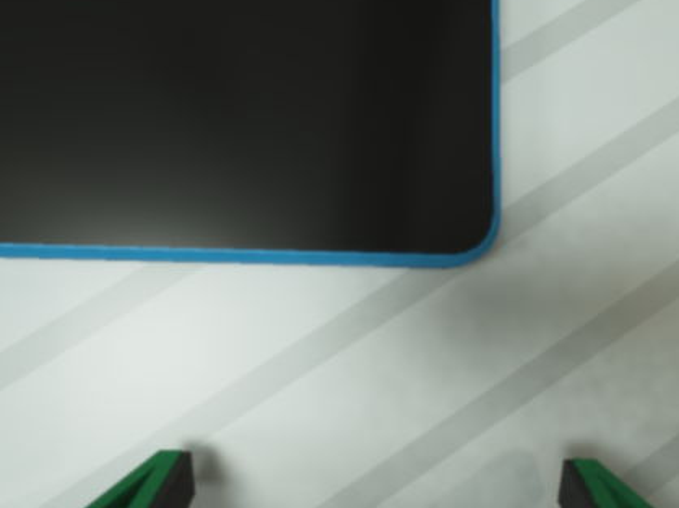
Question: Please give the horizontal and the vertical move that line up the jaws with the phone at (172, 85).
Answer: left by 0.040 meters; up by 0.070 meters

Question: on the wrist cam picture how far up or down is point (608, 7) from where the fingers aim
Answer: up by 0.087 meters

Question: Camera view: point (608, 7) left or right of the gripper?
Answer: right

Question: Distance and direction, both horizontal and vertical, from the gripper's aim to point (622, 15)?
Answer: right by 0.055 meters; up by 0.085 meters

